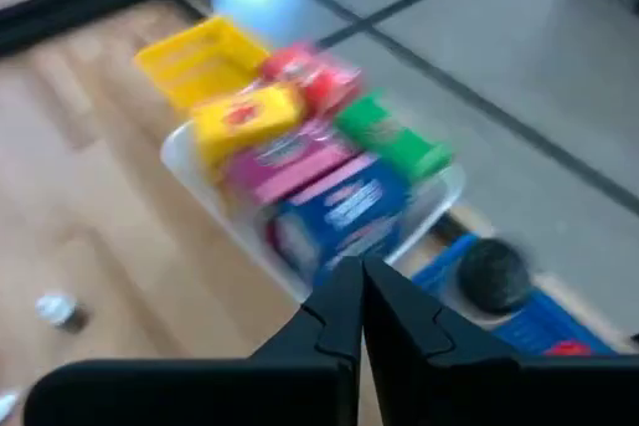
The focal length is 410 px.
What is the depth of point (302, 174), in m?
0.243
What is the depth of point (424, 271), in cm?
29.5
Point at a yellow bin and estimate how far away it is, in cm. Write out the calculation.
Position in the image: (201, 63)
Endpoints: (156, 85), (256, 40)
Apparent size = sqrt((256 - 156)^2 + (85 - 40)^2) = 110 px
Actual size ≈ 11.2 cm
Distance from the camera = focal length * actual size / apparent size = 410 * 11.2 / 110 = 41.7 cm
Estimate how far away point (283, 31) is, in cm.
189.1
